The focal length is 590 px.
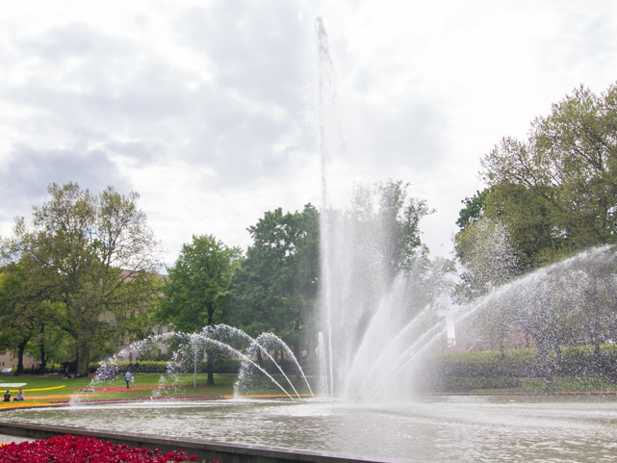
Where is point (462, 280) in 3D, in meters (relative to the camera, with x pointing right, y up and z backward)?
(11.59, -3.61, -45.82)

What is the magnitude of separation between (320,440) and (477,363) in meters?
33.2

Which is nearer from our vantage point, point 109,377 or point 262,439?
point 262,439

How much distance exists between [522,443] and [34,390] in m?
42.3

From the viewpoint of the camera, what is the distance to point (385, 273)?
160 feet

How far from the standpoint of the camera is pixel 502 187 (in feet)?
137

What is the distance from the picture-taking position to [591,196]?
1423 inches

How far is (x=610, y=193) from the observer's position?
35291 millimetres

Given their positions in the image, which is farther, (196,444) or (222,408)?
(222,408)

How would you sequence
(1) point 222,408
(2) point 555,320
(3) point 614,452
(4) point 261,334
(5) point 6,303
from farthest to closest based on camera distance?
1. (5) point 6,303
2. (4) point 261,334
3. (2) point 555,320
4. (1) point 222,408
5. (3) point 614,452

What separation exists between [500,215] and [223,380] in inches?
1072

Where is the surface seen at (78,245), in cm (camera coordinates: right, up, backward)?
(-1990, -117, -5118)

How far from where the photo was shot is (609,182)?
34820 mm

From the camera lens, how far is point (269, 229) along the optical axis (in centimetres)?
5134

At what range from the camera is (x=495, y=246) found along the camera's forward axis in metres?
41.3

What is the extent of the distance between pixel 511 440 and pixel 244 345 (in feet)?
132

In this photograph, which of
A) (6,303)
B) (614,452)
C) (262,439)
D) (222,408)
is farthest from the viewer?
(6,303)

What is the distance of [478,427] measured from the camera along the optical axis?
49.8 ft

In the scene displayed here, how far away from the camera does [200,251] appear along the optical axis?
54663 mm

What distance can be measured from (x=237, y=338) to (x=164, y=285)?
31.2ft

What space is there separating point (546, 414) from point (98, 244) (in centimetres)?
4284

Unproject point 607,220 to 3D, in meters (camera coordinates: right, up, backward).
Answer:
(18.03, 0.72, -36.44)

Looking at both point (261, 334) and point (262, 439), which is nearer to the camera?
point (262, 439)
